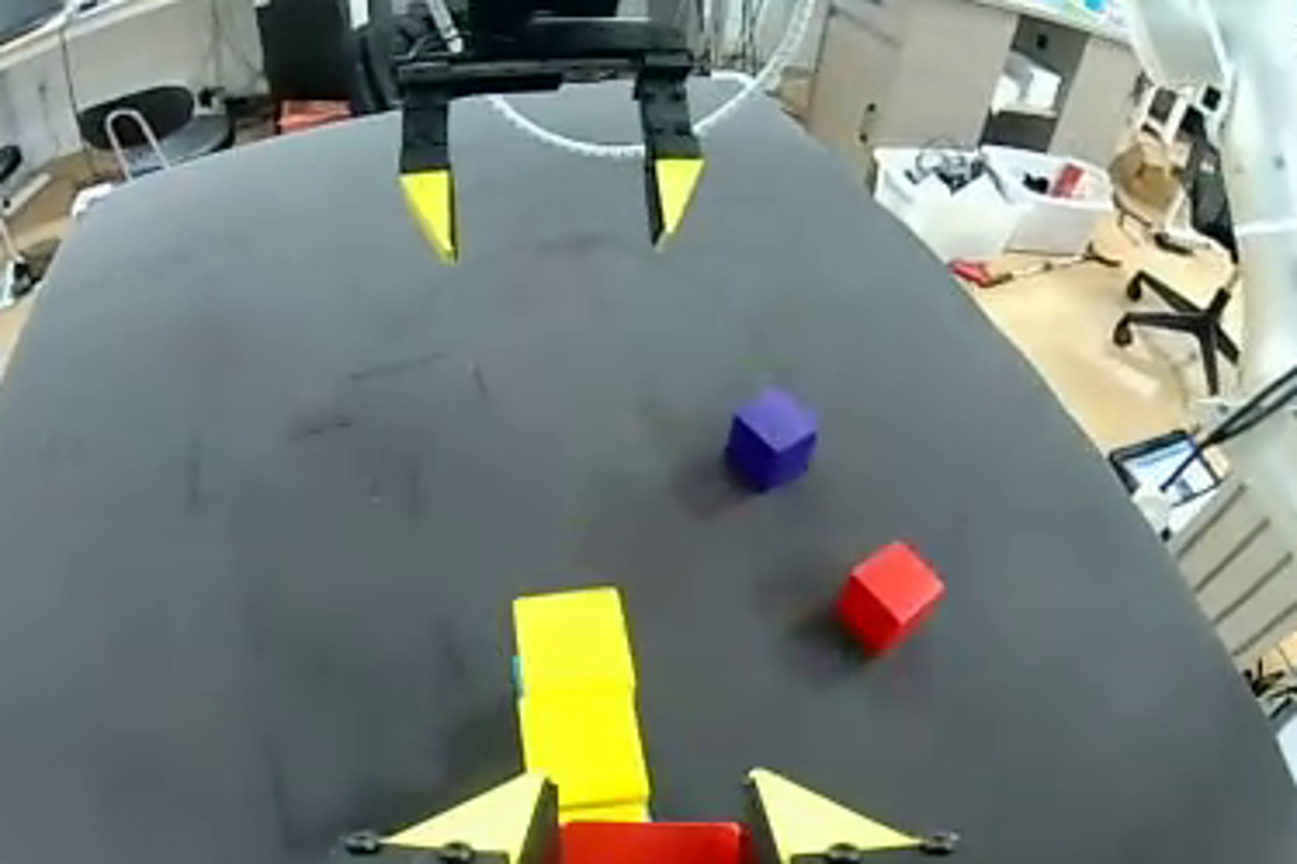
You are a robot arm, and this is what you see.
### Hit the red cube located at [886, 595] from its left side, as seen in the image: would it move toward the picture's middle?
no

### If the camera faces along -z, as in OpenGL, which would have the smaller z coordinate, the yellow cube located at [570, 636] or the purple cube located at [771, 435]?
the purple cube

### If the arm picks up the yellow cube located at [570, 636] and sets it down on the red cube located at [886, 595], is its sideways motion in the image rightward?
yes

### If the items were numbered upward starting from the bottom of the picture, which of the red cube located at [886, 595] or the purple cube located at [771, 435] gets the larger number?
the purple cube

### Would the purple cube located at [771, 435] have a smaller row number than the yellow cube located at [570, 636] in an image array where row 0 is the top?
yes

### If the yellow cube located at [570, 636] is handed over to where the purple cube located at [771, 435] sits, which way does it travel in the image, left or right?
right

